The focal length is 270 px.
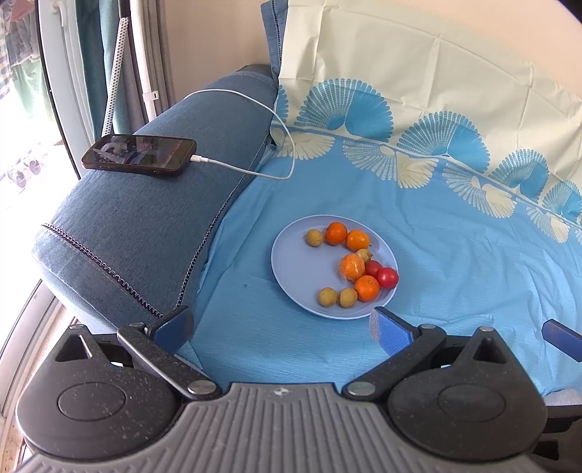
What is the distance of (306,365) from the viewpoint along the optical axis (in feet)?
0.978

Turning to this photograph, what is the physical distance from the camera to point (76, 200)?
0.242m

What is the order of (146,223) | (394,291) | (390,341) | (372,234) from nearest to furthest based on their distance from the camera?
(390,341) → (146,223) → (394,291) → (372,234)

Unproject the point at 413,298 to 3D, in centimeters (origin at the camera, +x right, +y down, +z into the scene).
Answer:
(19.8, 8.5, 37.5)

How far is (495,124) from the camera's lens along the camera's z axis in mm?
509

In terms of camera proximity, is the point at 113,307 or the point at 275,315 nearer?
the point at 113,307

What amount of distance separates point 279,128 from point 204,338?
1.714 feet

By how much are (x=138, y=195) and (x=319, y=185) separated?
36.3 centimetres

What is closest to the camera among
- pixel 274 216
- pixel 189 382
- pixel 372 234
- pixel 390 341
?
pixel 189 382

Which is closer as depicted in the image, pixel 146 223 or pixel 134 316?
pixel 134 316

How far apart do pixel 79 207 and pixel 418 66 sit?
28.74 inches

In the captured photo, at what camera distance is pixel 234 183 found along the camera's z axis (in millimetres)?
452

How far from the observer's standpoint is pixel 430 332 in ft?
0.285

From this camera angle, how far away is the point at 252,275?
0.383 meters

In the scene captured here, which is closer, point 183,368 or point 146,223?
point 183,368

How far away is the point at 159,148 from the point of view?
31.0 cm

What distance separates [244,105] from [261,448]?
0.555 m

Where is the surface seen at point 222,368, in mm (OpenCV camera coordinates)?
(-73, 149, 293)

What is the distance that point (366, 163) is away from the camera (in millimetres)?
597

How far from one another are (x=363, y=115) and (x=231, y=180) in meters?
0.399

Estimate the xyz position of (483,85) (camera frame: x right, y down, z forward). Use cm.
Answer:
(51.6, -40.8, 46.4)

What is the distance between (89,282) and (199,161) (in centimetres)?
19.4

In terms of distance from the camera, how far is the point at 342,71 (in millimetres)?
551
